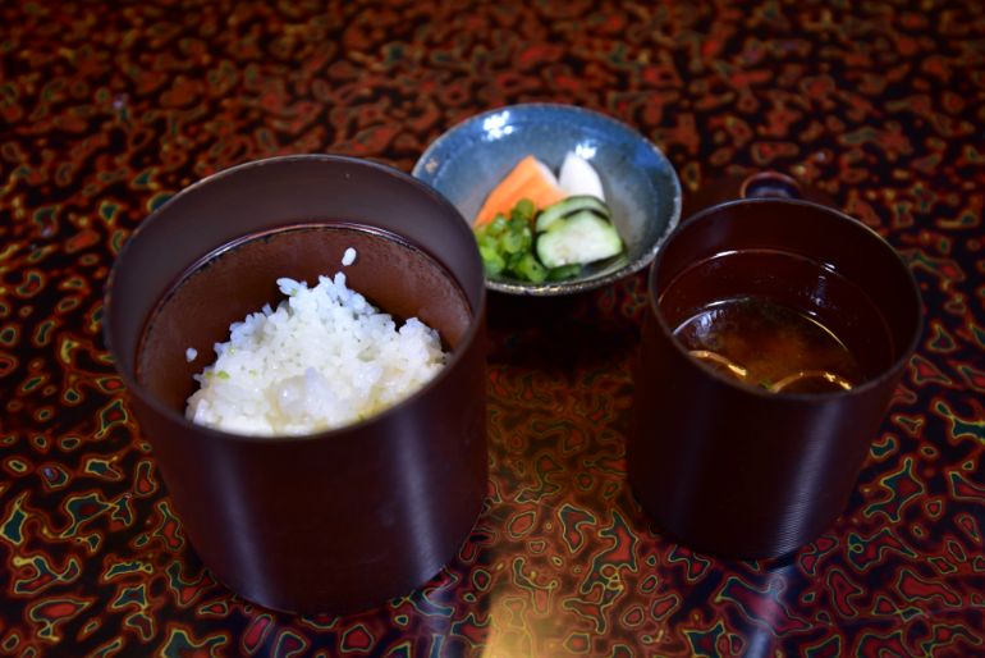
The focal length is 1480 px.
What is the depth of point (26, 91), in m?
0.61
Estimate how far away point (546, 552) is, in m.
0.45
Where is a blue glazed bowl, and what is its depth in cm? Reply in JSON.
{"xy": [549, 142], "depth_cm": 55.8}
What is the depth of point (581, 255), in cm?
50.6
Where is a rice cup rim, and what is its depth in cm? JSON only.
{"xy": [321, 434], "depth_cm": 37.2}
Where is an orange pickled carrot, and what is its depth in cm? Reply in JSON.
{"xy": [518, 190], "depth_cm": 54.4}
